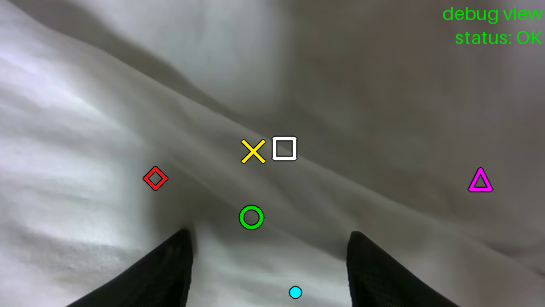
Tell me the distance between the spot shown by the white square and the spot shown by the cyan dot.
approx. 6 centimeters
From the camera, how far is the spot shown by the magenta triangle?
approx. 13 centimeters
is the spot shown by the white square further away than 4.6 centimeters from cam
yes
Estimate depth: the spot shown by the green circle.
approx. 11 centimeters
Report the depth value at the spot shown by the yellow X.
approx. 10 centimeters
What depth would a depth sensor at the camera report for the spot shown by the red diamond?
approx. 10 centimeters
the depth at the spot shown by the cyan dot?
approx. 12 centimeters
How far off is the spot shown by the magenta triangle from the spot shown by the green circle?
approx. 11 centimeters
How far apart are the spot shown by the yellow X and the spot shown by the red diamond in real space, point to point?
approx. 4 centimeters
